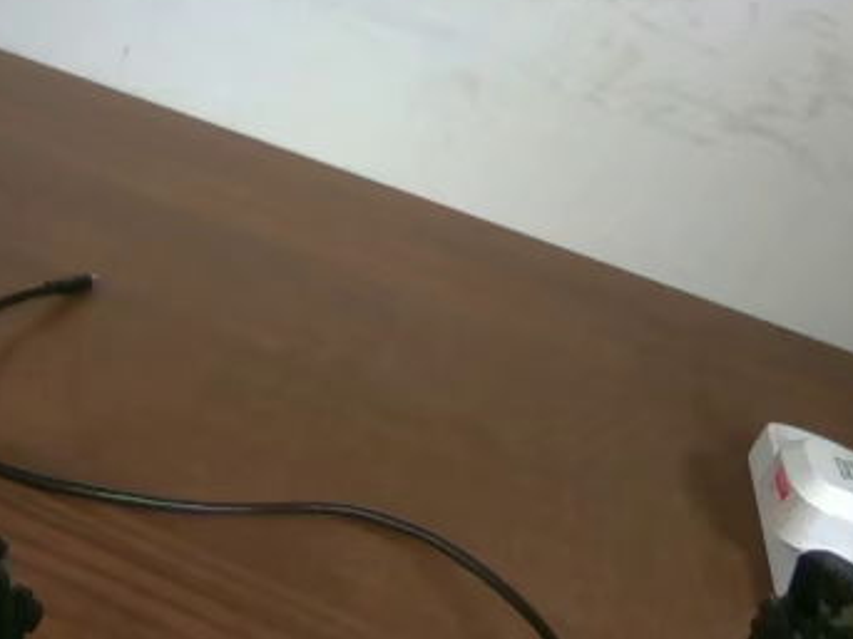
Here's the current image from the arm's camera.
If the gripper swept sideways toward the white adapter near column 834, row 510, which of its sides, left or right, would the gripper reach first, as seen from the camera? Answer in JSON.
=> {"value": "left"}
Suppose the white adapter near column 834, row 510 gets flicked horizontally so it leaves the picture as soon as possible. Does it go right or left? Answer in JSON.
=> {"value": "right"}
